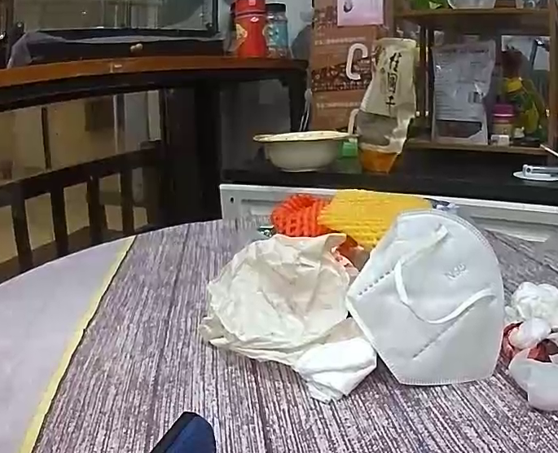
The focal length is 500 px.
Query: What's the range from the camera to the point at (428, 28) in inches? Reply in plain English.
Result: Approximately 39.7 in.
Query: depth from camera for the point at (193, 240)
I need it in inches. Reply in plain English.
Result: That's 28.4 in.
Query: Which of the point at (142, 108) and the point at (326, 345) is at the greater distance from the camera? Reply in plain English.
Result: The point at (142, 108) lies farther out.
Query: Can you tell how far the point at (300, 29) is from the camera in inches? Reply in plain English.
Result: Estimated at 51.8 in.
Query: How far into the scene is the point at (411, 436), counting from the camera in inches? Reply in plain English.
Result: The camera is 10.4 in from the point at (411, 436).
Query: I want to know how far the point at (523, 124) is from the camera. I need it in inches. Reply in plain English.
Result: The depth is 39.4 in.
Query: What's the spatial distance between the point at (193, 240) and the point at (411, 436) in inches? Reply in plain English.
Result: About 20.0 in apart.
